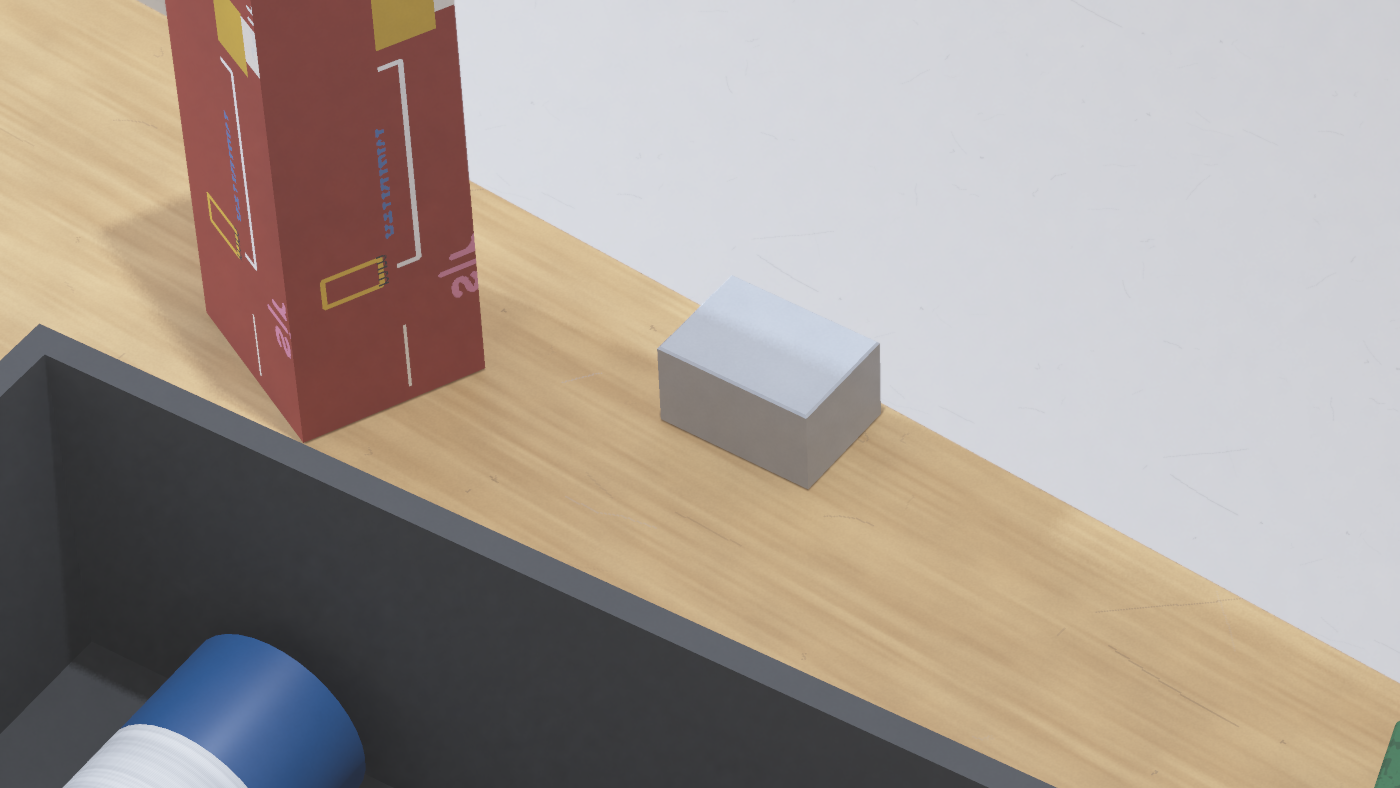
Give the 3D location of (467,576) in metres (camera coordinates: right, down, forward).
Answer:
(-0.063, 0.049, 1.447)

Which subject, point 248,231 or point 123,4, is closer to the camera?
point 248,231

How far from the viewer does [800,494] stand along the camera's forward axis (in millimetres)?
1618

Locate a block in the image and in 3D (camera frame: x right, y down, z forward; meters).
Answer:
(769, 381), at (0.021, -0.004, 1.608)

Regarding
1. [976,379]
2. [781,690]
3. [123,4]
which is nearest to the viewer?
[781,690]

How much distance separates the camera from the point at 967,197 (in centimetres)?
304.2

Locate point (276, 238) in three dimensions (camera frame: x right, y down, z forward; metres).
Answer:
(-0.125, -0.046, 1.583)

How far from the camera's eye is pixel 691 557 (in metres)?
1.601

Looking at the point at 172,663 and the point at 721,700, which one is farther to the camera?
the point at 172,663

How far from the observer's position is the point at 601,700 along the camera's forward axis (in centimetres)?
144.7

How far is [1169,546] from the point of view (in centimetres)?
284.1

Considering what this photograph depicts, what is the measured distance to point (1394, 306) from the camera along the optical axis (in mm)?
2967

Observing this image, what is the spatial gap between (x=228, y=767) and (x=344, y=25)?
22.2cm

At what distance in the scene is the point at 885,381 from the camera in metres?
2.938

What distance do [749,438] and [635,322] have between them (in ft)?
0.240

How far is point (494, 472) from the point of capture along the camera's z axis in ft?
5.344

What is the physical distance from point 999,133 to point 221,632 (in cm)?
159.0

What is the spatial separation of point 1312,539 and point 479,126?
1.866 feet
